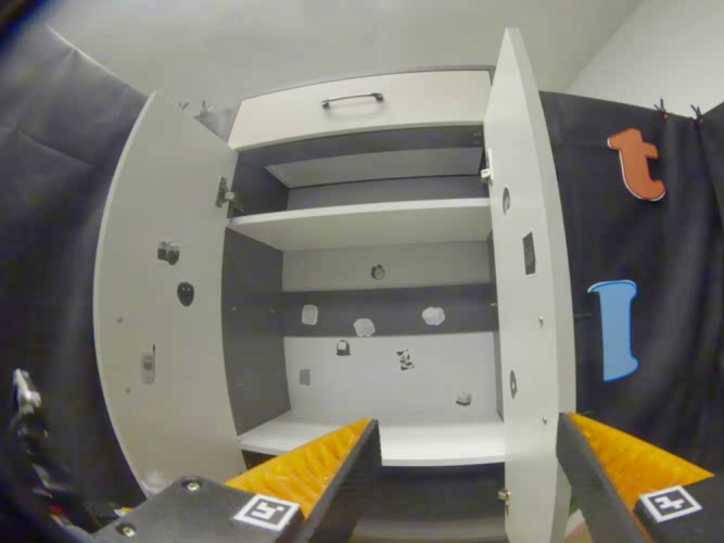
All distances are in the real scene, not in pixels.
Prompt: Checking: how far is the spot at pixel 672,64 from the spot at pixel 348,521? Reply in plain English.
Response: approx 1.879 m

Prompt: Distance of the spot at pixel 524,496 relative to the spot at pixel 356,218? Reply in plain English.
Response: Approximately 0.524 m.

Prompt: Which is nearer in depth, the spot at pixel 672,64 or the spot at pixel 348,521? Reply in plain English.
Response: The spot at pixel 348,521 is closer.

